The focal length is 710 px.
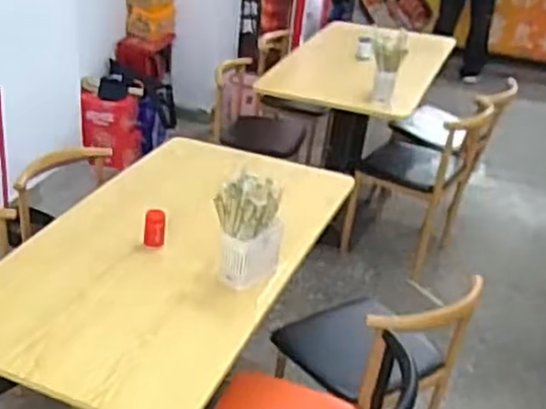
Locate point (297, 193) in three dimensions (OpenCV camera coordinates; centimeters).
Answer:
(5.8, -2.6, 189.0)

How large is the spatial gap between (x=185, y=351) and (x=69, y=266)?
39.6 cm

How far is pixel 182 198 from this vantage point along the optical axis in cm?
173.3

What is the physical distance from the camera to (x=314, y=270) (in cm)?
280.5

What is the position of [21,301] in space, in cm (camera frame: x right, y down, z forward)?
(-51.6, 19.7, 139.3)

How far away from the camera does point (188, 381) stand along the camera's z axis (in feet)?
4.017

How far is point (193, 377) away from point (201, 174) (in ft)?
2.248

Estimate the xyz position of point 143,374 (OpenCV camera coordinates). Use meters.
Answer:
(-0.231, 0.304, 1.231)

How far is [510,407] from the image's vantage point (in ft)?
7.700

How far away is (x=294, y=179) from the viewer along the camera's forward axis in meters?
1.920

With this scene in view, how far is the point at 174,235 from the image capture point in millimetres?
1646

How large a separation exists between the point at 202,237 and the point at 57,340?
463 mm

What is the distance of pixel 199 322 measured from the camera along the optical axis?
134.1 cm

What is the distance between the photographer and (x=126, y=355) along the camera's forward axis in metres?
1.272

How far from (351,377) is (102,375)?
0.718 meters

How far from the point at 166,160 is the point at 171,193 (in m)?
0.132

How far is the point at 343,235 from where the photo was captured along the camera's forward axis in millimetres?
2920
